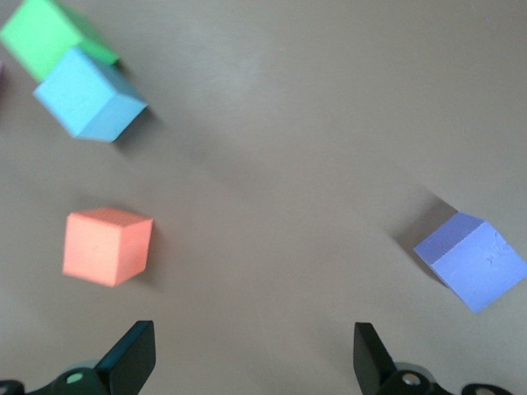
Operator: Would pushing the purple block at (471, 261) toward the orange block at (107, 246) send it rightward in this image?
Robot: no
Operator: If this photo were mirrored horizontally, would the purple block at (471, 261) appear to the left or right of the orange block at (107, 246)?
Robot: left
